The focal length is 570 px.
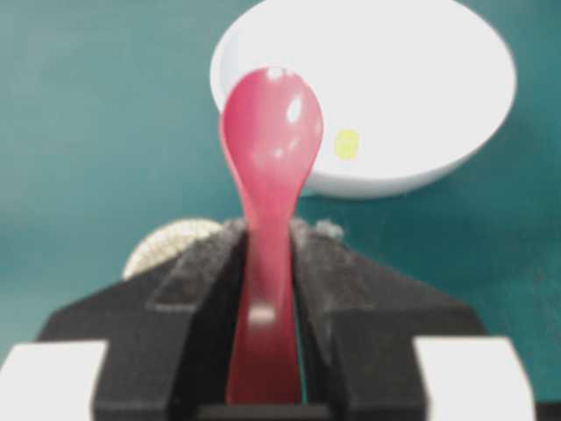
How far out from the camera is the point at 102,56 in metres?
0.404

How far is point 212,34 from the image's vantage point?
41.9 centimetres

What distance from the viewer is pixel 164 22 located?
429 millimetres

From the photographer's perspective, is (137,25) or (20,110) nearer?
(20,110)

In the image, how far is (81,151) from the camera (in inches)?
13.65

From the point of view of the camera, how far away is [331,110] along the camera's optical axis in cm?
35.3

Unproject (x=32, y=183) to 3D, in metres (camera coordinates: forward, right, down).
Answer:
(0.331, -0.142, -0.020)

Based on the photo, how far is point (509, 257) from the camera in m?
0.295

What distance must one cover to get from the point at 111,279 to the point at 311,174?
0.389 feet

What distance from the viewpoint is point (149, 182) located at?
330 millimetres

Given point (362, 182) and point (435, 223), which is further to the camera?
point (435, 223)

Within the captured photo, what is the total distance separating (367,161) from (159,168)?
12.3 cm

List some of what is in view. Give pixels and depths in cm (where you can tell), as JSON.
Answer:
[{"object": "block", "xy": [348, 143], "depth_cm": 31.3}, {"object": "bowl", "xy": [394, 60], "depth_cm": 35.2}, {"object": "spoon", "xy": [273, 132]}]

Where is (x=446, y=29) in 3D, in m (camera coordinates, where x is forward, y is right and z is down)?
(0.328, 0.098, -0.109)

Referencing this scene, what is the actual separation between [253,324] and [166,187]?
18.8cm

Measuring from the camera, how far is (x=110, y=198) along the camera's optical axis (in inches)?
12.73

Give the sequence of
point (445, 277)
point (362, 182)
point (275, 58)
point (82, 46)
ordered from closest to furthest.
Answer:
point (362, 182) < point (445, 277) < point (275, 58) < point (82, 46)

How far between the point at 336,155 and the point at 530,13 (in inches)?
8.85
